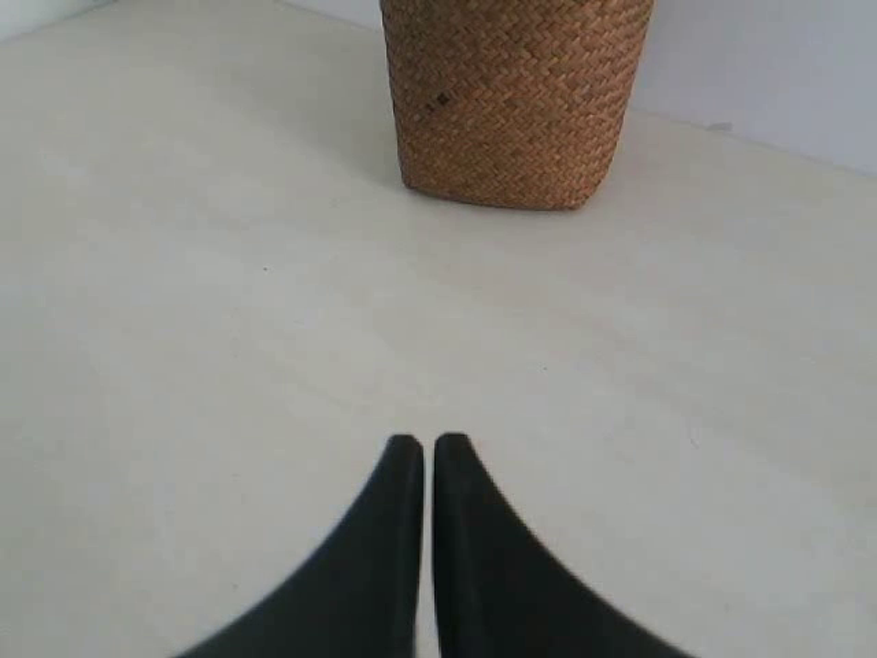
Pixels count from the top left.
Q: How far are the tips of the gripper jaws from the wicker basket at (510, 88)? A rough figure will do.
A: Estimated at 42 centimeters.
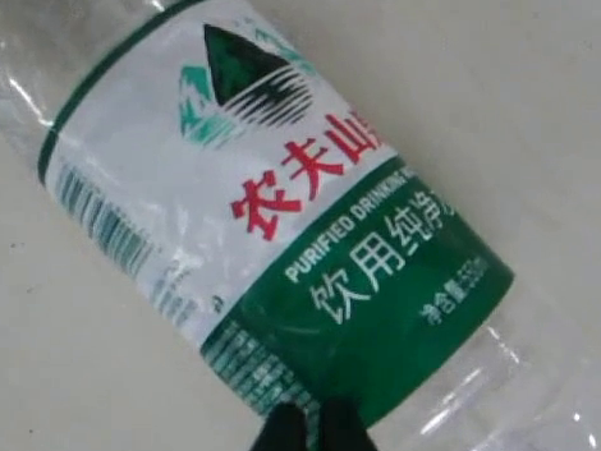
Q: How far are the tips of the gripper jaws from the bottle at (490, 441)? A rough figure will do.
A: Estimated at 8 centimeters.
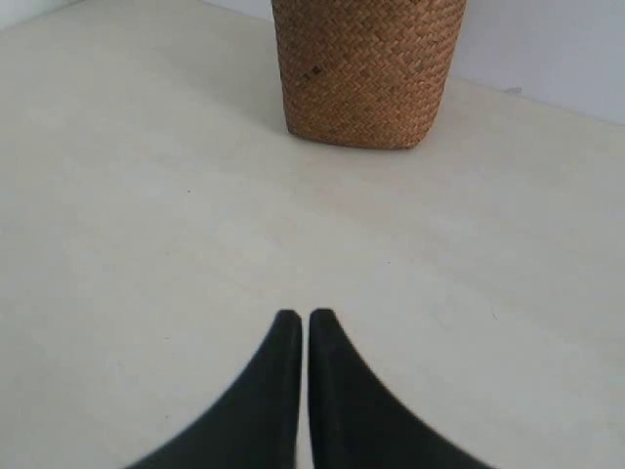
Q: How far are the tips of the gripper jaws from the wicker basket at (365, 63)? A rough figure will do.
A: Estimated at 42 centimeters.
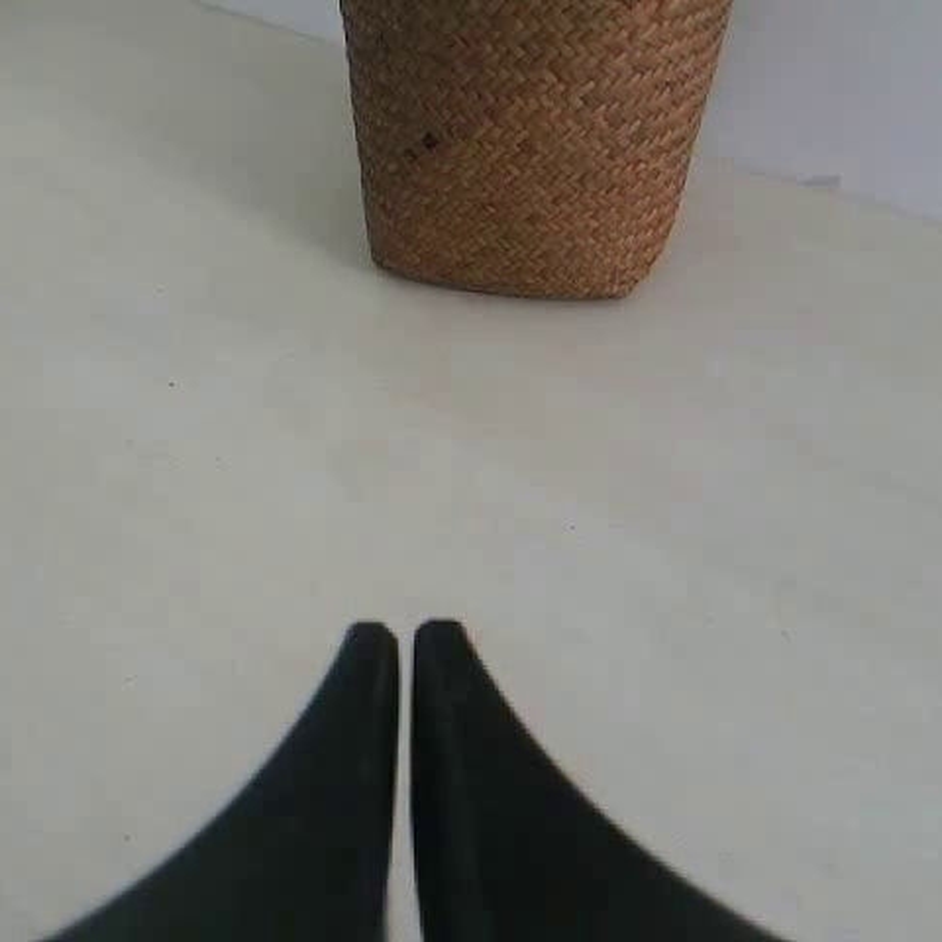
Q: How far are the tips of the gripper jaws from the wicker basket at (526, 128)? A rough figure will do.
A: Estimated at 42 centimeters.
